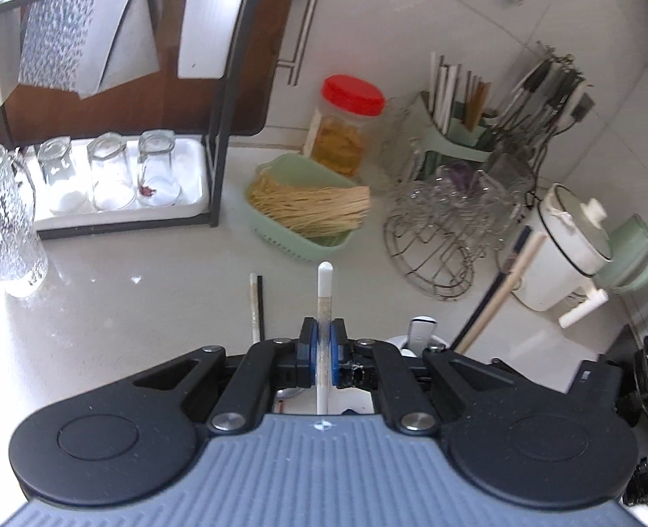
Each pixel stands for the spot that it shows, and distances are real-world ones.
[request] The point at (520, 163) from the point at (65, 245), distance?
[reply] 728 millimetres or so.
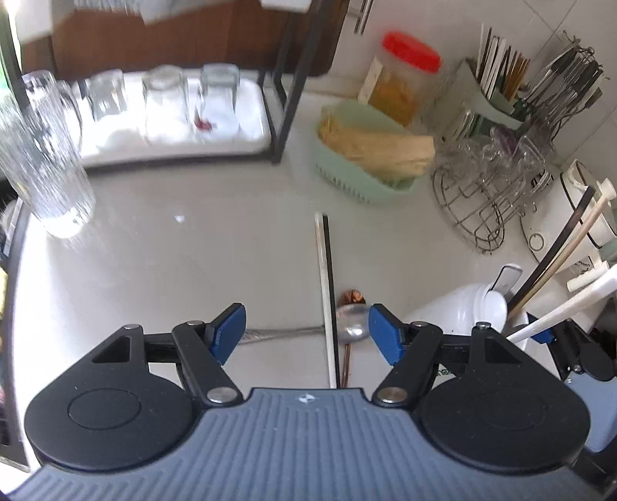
[request] The point at (337, 77) from the point at (65, 164), distance?
[reply] 411 millimetres or so.
